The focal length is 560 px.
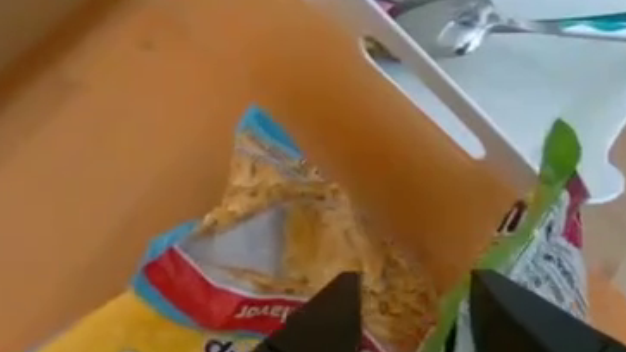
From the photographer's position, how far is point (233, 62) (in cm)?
23.7

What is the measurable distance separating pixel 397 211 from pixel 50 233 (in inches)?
5.20

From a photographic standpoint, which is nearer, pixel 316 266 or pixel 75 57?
pixel 316 266

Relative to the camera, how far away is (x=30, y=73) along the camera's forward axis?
21.6cm

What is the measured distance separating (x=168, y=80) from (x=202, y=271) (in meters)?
0.088

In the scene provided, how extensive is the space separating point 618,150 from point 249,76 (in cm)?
19.0

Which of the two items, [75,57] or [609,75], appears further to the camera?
[609,75]

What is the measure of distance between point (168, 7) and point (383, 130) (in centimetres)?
10.2

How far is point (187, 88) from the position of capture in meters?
0.231

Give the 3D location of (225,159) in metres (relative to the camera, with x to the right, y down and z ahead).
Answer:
(-0.035, -0.006, 0.228)

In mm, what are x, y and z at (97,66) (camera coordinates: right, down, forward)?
(-83, -42, 225)

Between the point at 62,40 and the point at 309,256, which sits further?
the point at 62,40

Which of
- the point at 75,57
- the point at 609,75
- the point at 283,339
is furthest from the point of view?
the point at 609,75

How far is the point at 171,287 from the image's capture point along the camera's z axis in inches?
6.96

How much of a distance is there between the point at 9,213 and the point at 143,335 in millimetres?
75

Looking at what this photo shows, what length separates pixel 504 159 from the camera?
17.7 cm

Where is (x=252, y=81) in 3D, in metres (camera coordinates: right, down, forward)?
(-0.025, -0.039, 0.237)

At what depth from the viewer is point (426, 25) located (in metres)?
0.234

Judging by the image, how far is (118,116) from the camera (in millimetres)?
223

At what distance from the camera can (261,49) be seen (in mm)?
237

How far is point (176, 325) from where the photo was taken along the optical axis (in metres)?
0.175

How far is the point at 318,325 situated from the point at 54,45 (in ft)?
0.605

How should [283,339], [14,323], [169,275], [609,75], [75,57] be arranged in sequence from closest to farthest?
[283,339]
[169,275]
[14,323]
[75,57]
[609,75]
